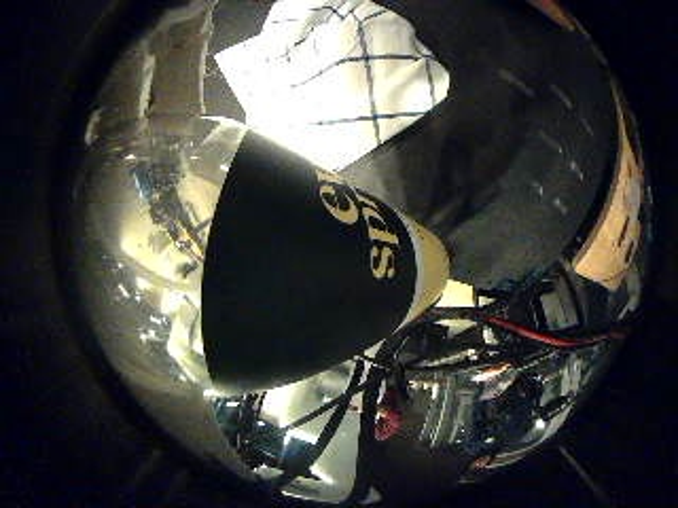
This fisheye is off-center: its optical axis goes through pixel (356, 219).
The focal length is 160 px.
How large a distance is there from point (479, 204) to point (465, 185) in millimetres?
37

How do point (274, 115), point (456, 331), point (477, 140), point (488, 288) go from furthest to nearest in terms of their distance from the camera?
point (456, 331) → point (488, 288) → point (274, 115) → point (477, 140)

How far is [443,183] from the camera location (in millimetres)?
188

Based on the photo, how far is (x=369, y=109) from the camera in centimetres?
12.9

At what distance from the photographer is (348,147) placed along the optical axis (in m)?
0.162

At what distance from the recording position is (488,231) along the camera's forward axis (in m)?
0.197

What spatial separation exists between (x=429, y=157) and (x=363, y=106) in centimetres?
10.0

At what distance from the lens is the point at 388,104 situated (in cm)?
12.4

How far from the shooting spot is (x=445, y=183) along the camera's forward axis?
7.37 inches

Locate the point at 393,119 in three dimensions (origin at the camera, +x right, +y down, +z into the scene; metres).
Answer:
(0.029, -0.091, 0.133)

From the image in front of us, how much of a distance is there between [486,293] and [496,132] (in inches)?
56.49

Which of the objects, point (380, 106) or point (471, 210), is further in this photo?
point (471, 210)

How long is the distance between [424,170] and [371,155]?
7.1 cm

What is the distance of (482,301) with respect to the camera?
4.510 ft

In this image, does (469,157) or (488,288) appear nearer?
(469,157)

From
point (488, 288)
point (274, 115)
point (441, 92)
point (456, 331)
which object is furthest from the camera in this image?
point (456, 331)

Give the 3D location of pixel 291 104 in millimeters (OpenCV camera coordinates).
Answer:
(-87, -137, 160)

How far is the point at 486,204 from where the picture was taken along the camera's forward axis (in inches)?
7.08

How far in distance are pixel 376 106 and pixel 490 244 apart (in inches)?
9.92

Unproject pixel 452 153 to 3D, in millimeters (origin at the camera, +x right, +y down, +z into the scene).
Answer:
(108, -75, 166)

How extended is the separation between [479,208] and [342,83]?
223mm

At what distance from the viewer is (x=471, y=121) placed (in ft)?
0.456

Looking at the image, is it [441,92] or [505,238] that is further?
[505,238]
